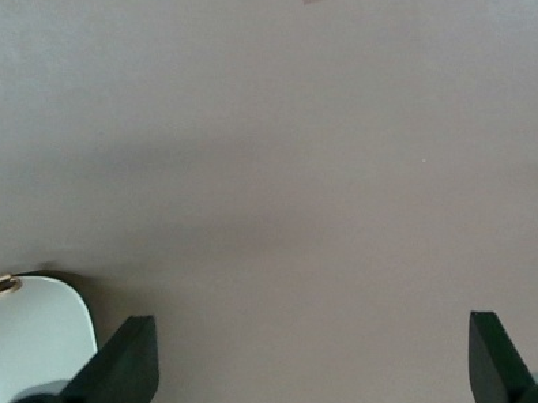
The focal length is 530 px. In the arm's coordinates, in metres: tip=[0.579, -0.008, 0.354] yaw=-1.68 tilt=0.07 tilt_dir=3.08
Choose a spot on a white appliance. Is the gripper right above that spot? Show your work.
White appliance: at (15, 336)
Where the gripper would land: (337, 129)
Error right in the picture ≈ -0.271 m
Error up in the picture ≈ -0.153 m
Picture right, in the arm's axes = (cos(yaw), sin(yaw)) = (cos(-1.68), sin(-1.68)) = (-0.109, -0.994)
Picture up, in the arm's axes = (-sin(yaw), cos(yaw)) = (0.994, -0.109)
Move = error right * picture right + error up * picture up = -0.271 * (-0.109, -0.994) + (-0.153) * (0.994, -0.109) = (-0.123, 0.286) m
New position = tip + move = (0.579, -0.008) + (-0.123, 0.286) = (0.456, 0.278) m
Length of the move = sqrt((-0.123)^2 + 0.286^2) = 0.311 m
Lined up (within 0.02 m)? 0.311 >= 0.02, so no
